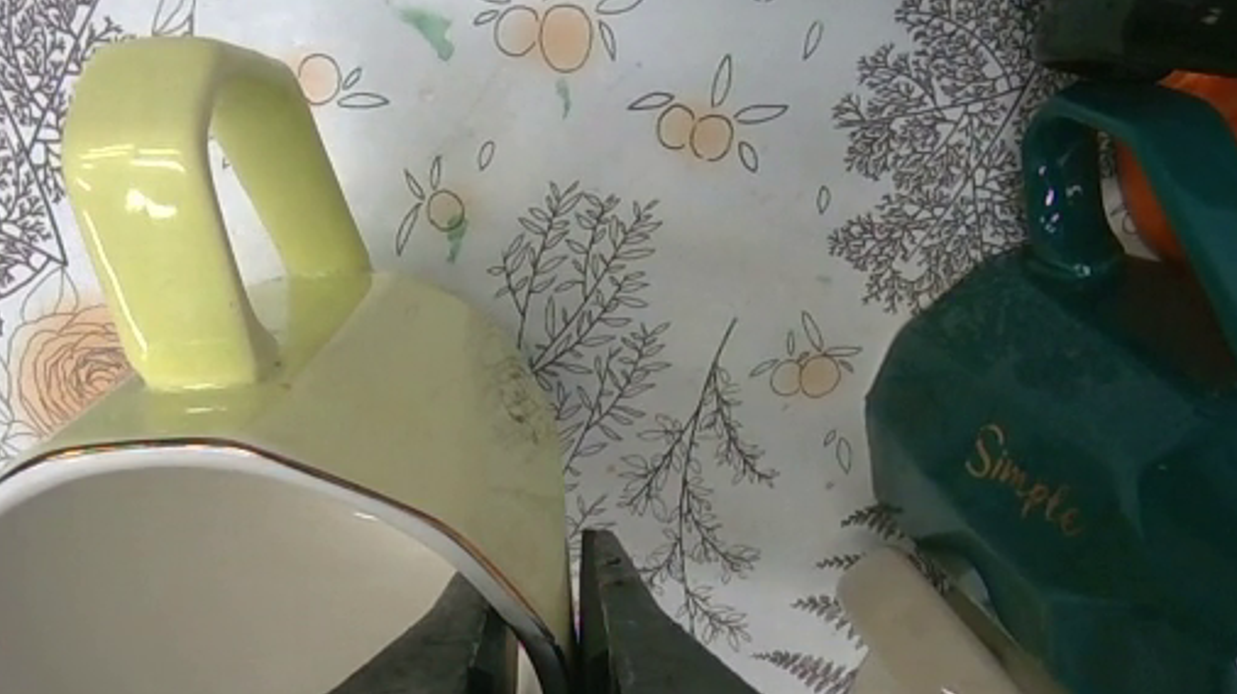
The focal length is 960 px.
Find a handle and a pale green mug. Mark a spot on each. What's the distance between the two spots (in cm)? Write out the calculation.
Handle: at (191, 199), depth ≈ 9.5 cm
Pale green mug: at (326, 443), depth ≈ 10.1 cm
Gap across the image ≈ 2.7 cm
Depth gap = 10.1 − 9.5 = 0.6 cm
Distance = √(gap across the image² + depth gap²) = √(2.7² + 0.6²) = 2.8 cm
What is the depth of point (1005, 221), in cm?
21.2
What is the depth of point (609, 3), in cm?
19.2
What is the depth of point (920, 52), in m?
0.20
